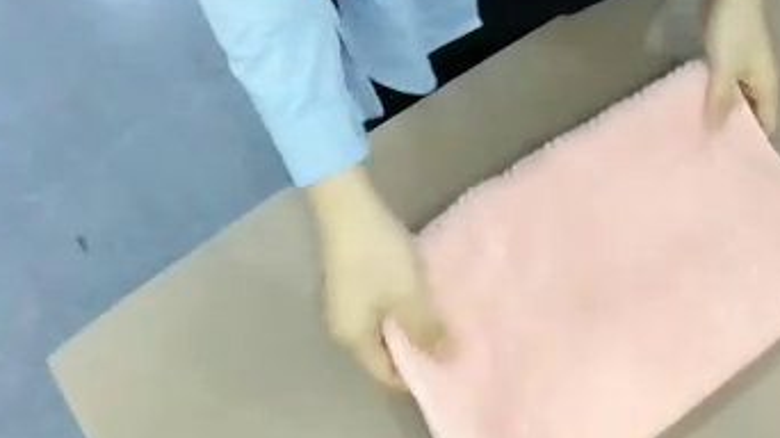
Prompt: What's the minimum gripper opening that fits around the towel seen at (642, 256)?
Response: 250 millimeters

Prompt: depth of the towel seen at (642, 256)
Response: 671 millimeters

